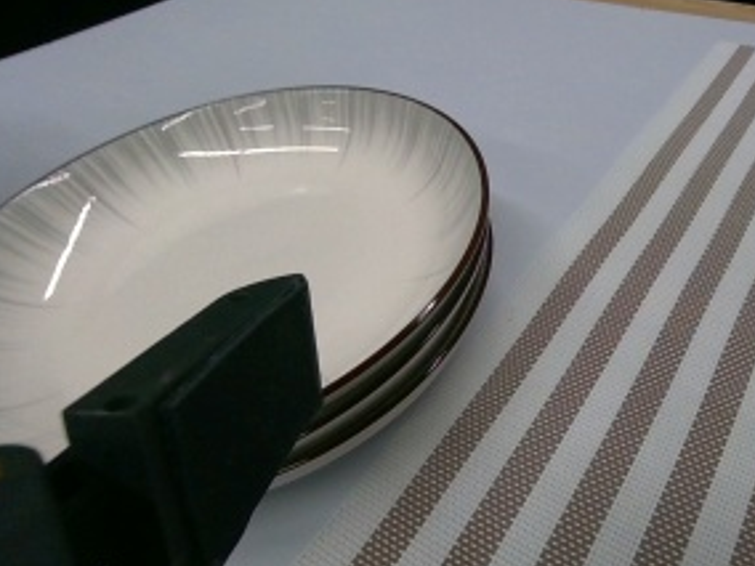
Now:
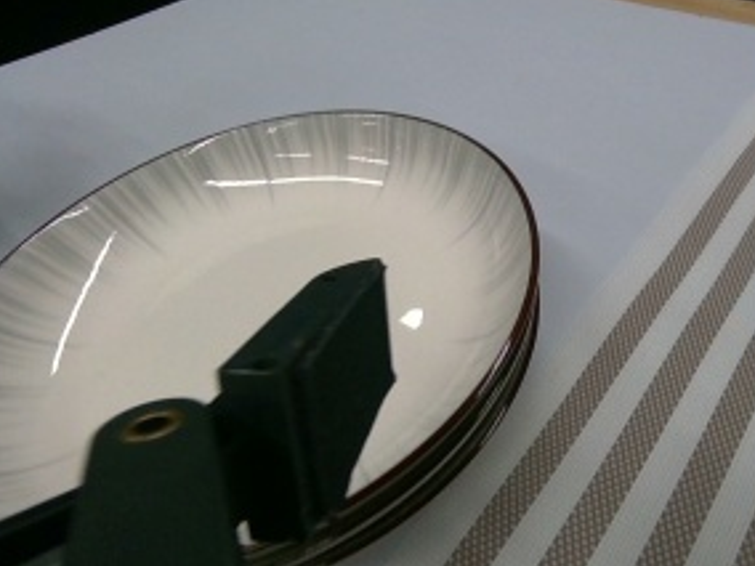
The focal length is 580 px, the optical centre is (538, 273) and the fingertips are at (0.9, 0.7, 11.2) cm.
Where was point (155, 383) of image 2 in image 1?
[129, 341]
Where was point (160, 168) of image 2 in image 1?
[128, 144]
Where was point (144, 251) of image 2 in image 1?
[114, 220]
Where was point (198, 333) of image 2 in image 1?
[168, 297]
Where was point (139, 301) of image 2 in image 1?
[111, 268]
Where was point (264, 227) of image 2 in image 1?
[230, 196]
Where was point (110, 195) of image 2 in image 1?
[78, 169]
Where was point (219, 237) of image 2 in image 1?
[186, 208]
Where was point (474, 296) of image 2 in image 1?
[427, 241]
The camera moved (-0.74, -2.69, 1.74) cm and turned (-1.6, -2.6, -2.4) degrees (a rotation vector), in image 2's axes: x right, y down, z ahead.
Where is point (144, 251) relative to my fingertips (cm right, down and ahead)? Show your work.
In image 1: (114, 220)
Lens distortion: small
Without the rotation = (114, 220) rotated by (1.6, 2.6, 2.4) degrees = (155, 189)
Parallax in y = 189 - 251 = -62 px
Pixels from centre = 189 - 273 = -84 px
Depth = (focal length * move down - pixels from centre * move ahead) / parallax = (580 * (-2.69) - (-84) * 1.74) / (-62) = (-1560.2 - (-146.16)) / (-62) = -1414.04 / (-62) = 22.8 cm
Right of the camera ~ -15.7 cm
Down from the camera ~ -0.9 cm
From the fingertips = (right, down, depth) - fingertips = (-15.7, -0.9, 22.8) - (0.9, 0.7, 11.2) = (-16.6, -1.6, 11.6) cm
Would closing now pinch that exact spot? no
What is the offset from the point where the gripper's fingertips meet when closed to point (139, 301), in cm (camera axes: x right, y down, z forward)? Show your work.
In image 1: (111, 268)
Lens distortion: small
Without the rotation = (111, 268) rotated by (1.6, 2.6, 2.4) degrees = (151, 235)
Parallax in y = 235 - 301 = -66 px
Pixels from centre = 235 - 273 = -38 px
Depth = (focal length * move down - pixels from centre * move ahead) / parallax = (580 * (-2.69) - (-38) * 1.74) / (-66) = (-1560.2 - (-66.12)) / (-66) = -1494.08 / (-66) = 22.6 cm
Right of the camera ~ -15.7 cm
Down from the camera ~ 1.1 cm
From the fingertips = (right, down, depth) - fingertips = (-15.7, 1.1, 22.6) - (0.9, 0.7, 11.2) = (-16.6, 0.4, 11.4) cm
Would closing now pinch that exact spot? no
